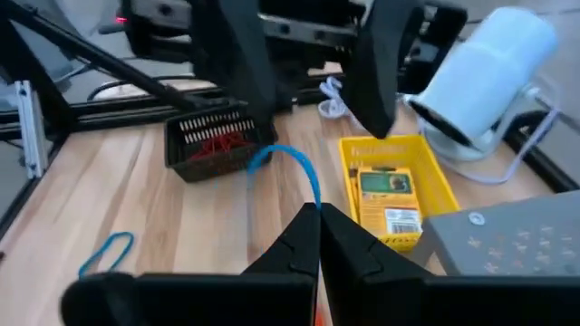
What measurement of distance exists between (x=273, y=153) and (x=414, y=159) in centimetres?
20.8

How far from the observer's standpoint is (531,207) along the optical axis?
0.19 metres

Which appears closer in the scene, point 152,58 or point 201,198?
point 152,58

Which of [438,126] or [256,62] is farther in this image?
[438,126]

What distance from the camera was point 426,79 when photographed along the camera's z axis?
0.19 m

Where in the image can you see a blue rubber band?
(302, 157)

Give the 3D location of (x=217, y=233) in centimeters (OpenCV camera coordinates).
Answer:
(-9.1, 8.7, 37.0)

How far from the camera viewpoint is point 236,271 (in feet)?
1.09

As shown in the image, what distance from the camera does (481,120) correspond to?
366 millimetres

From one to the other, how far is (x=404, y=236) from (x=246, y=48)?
0.876 ft

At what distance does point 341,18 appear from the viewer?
160 mm

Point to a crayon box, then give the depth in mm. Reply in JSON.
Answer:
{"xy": [386, 196], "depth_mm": 364}

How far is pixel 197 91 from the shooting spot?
0.58 meters

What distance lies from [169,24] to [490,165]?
45.0cm

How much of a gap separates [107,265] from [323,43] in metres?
0.35

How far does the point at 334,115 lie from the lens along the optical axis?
1.599 feet

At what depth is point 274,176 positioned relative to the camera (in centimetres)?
43.3

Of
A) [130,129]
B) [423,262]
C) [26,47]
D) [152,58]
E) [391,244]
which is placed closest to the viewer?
[152,58]

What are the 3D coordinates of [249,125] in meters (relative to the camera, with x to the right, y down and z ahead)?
(-0.070, -0.066, 0.504)
